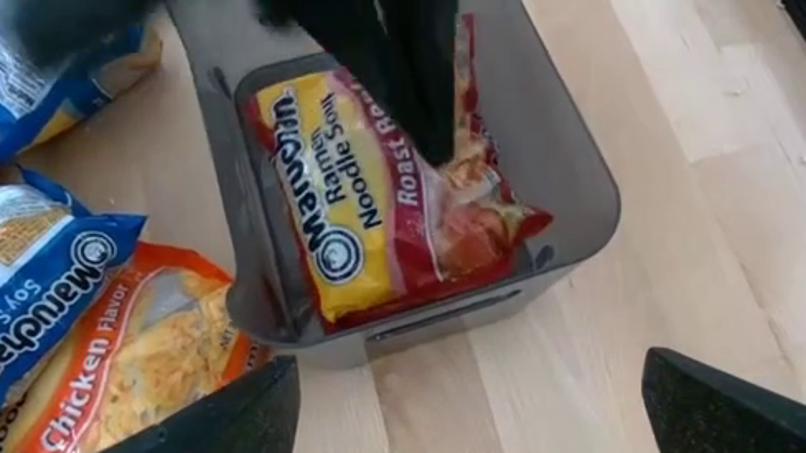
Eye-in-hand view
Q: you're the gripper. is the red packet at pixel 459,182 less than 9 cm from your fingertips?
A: No.
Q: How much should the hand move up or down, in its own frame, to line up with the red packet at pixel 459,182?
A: Up: 2.1 cm.
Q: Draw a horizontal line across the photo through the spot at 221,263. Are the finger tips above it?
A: No.
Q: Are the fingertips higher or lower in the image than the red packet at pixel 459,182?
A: Lower.
